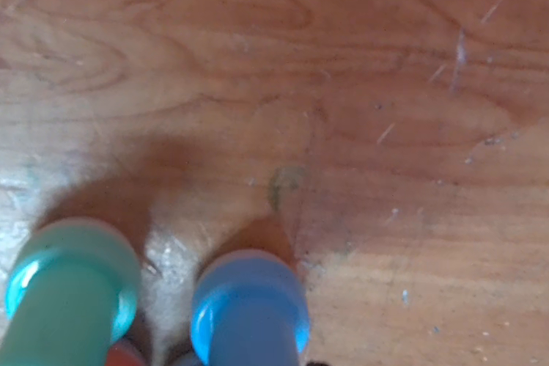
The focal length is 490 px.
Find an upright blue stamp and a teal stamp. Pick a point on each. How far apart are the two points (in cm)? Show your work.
Upright blue stamp: at (249, 323), depth: about 9.5 cm
Teal stamp: at (66, 332), depth: about 8.3 cm
Difference in the image plane: about 3.1 cm
Depth difference = 9.5 - 8.3 = 1.2 cm
Total distance = sqrt(difference in the image plane^2 + depth difference^2) = sqrt(3.1^2 + 1.2^2) = 3.3 cm
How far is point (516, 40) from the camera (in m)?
0.106
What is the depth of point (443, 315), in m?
0.127
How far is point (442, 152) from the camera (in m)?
0.112
